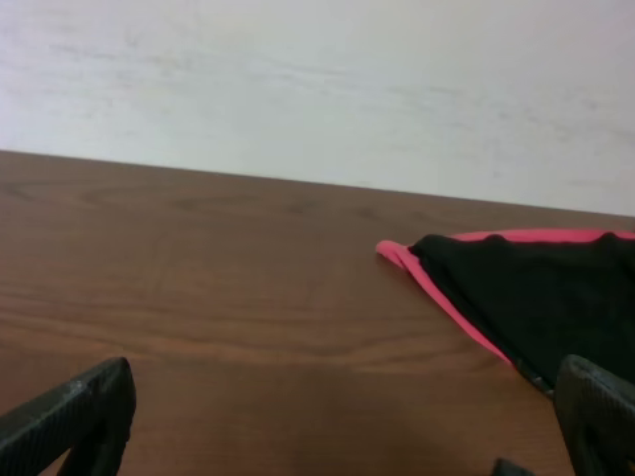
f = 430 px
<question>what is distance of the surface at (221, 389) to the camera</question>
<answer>roughly 0.299 m</answer>
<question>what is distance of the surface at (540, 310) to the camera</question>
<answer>roughly 0.386 m</answer>
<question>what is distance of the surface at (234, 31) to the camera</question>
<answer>roughly 0.522 m</answer>
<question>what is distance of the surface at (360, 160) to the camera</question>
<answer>roughly 0.602 m</answer>
